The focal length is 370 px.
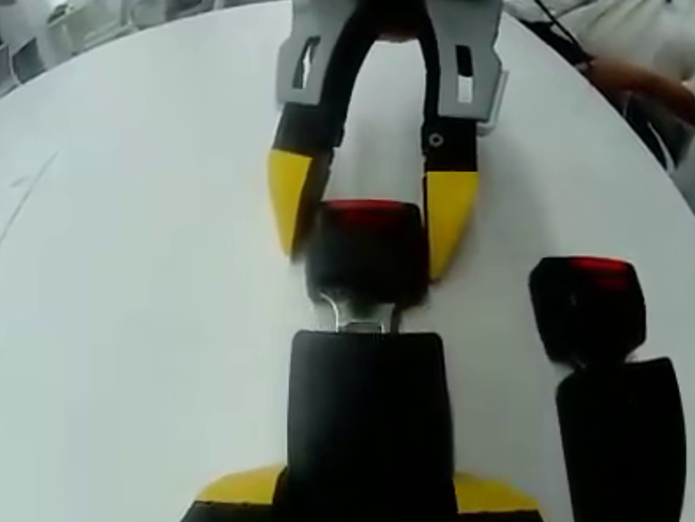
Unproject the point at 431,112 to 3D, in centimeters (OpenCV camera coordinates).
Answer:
(3.5, -6.4, 14.8)

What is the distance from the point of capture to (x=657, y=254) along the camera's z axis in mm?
182

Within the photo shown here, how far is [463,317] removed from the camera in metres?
0.159

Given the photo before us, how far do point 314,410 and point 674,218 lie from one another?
11.56 inches

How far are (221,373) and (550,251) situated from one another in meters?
0.176

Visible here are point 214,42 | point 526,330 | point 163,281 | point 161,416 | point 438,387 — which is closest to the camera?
point 438,387

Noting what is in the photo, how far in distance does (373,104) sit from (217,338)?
8.32 inches

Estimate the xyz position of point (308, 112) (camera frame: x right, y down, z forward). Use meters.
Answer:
(-0.018, -0.068, 0.161)

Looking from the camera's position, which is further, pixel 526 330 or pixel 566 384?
pixel 526 330

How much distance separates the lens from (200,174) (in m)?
0.225

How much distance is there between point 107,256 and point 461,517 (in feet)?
0.704

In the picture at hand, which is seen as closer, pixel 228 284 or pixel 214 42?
pixel 228 284

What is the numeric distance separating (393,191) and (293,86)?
0.082 meters

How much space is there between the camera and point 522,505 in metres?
0.073

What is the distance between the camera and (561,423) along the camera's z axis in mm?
122

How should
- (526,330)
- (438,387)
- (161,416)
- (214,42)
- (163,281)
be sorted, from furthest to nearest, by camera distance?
(214,42)
(163,281)
(526,330)
(161,416)
(438,387)

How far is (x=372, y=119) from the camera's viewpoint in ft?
0.845

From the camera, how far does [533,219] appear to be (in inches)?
7.73

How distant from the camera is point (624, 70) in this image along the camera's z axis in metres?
0.561

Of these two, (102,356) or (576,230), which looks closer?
(102,356)

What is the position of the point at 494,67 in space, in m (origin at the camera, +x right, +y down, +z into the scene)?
(0.062, -0.086, 0.137)

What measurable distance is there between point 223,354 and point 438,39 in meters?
0.166

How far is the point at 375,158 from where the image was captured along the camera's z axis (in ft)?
0.747
